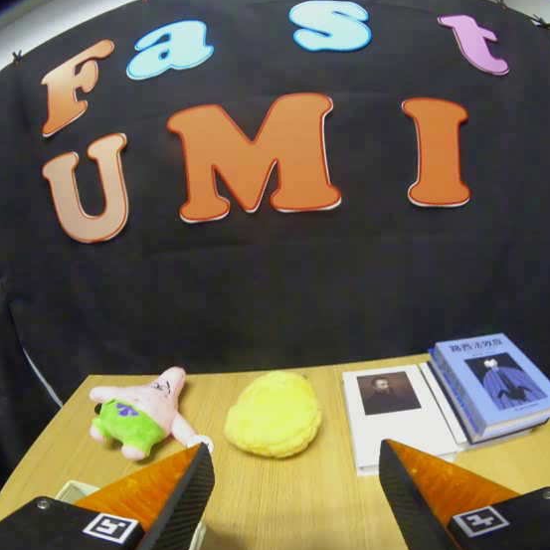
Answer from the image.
Does a 200 mm opening suffice to grasp the yellow plush across its width? (Y/N) Y.
i need the depth for the yellow plush
Report lengths in millimeters. A rough figure will do. 463 mm.
